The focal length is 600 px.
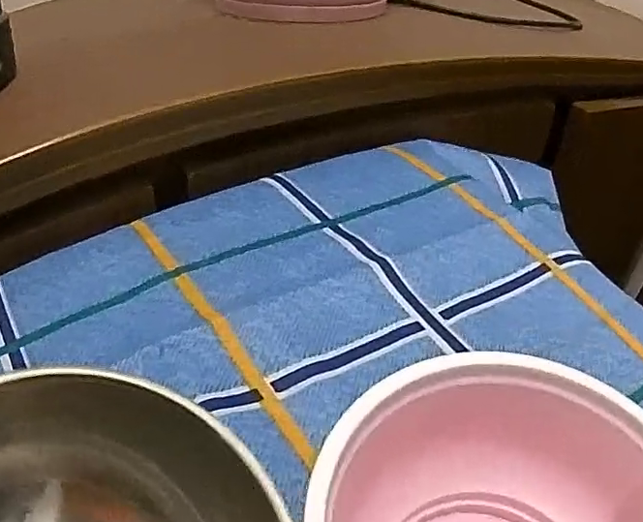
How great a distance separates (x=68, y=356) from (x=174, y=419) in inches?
4.14

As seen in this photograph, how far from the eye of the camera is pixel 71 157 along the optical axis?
0.276 meters

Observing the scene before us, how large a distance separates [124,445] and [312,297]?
0.121 metres

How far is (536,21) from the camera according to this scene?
0.503m

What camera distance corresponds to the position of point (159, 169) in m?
0.318

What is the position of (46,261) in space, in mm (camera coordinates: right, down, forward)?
(-130, -7, 264)

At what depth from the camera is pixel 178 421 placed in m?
0.133

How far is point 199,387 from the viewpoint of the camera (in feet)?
0.672

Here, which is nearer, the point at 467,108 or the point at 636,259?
the point at 467,108

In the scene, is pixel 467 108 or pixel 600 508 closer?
pixel 600 508

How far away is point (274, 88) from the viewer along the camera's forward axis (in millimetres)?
324

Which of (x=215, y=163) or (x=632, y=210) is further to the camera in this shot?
(x=632, y=210)

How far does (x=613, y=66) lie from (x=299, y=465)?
470 millimetres

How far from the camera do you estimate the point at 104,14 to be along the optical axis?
472mm

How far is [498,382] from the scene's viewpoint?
0.156 m

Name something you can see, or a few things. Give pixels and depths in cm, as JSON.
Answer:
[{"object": "wooden shelf", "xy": [258, 58], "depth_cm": 35.5}, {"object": "blue checked cloth", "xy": [258, 281], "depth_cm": 25.2}]

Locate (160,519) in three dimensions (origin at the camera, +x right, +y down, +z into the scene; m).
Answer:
(-0.042, 0.063, 0.136)
